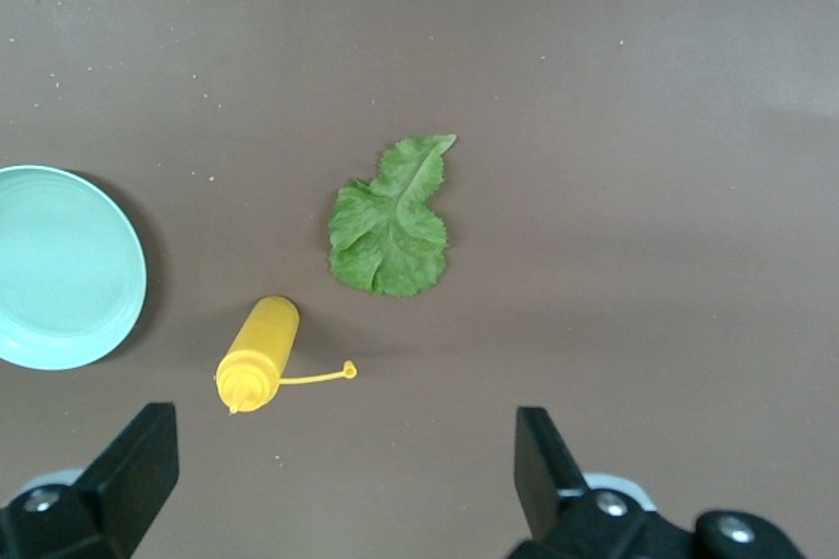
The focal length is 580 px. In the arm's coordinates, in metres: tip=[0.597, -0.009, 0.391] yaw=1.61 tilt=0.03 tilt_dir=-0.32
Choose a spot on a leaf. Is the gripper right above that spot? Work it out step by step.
Leaf: at (388, 238)
Spot straight below the gripper: (379, 215)
Offset right in the image ≈ 0.008 m
Offset up in the image ≈ -0.022 m
Image right, in the arm's axes = (cos(yaw), sin(yaw)) = (cos(1.61), sin(1.61)) = (-0.039, 0.999)
Image up, in the arm's axes = (-sin(yaw), cos(yaw)) = (-0.999, -0.039)
Move = offset right * image right + offset up * image up = 0.008 * (-0.039, 0.999) + (-0.022) * (-0.999, -0.039) = (0.022, 0.009) m
Target = tip + move = (0.597, -0.009) + (0.022, 0.009) = (0.619, 0.000) m
Length of the move = sqrt(0.022^2 + 0.009^2) = 0.024 m
Lined up (within 0.02 m)? 0.024 >= 0.02, so no
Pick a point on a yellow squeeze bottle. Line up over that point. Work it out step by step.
Yellow squeeze bottle: at (248, 372)
Spot straight below the gripper: (379, 215)
Offset right in the image ≈ -0.096 m
Offset up in the image ≈ -0.094 m
Image right, in the arm's axes = (cos(yaw), sin(yaw)) = (cos(1.61), sin(1.61)) = (-0.039, 0.999)
Image up, in the arm's axes = (-sin(yaw), cos(yaw)) = (-0.999, -0.039)
Move = offset right * image right + offset up * image up = -0.096 * (-0.039, 0.999) + (-0.094) * (-0.999, -0.039) = (0.098, -0.092) m
Target = tip + move = (0.597, -0.009) + (0.098, -0.092) = (0.695, -0.101) m
Length of the move = sqrt(0.098^2 + (-0.092)^2) = 0.134 m
Lined up to begin with (within 0.02 m)? 0.134 >= 0.02, so no
